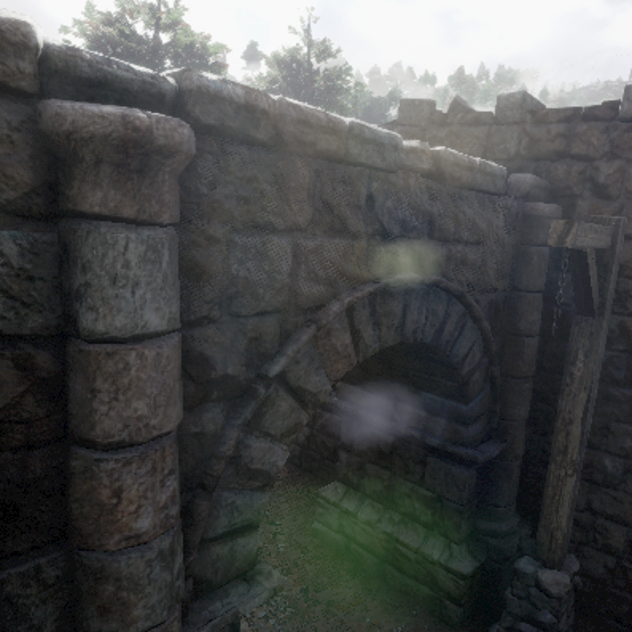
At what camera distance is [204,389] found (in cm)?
300

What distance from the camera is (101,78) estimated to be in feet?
7.69

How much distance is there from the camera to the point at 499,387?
548cm

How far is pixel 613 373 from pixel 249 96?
4.92 metres

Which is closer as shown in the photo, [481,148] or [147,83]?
[147,83]

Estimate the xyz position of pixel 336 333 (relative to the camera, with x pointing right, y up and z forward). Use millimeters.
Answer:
(164, -127, 3620)

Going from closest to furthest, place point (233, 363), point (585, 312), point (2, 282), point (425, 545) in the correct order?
point (2, 282) < point (233, 363) < point (585, 312) < point (425, 545)

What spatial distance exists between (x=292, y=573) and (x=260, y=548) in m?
0.66

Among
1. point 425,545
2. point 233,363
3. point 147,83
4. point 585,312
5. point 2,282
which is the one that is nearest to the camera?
point 2,282

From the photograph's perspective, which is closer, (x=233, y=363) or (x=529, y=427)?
(x=233, y=363)

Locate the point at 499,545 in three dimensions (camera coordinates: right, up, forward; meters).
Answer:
(2.18, -2.73, 5.73)

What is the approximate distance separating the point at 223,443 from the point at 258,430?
0.91ft

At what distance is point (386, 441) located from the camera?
6.40 meters

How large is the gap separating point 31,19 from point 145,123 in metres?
0.52

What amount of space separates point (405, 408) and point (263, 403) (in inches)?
120

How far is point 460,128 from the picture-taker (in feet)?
20.9

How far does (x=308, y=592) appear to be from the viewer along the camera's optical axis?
20.3ft

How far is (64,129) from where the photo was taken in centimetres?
218

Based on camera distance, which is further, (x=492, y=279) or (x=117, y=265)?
(x=492, y=279)

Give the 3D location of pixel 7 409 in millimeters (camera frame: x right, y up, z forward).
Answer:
(-1277, -401, 2368)

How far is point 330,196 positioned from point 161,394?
1.63 meters

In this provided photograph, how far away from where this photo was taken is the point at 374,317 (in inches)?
152

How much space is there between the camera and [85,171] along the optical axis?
7.39 ft
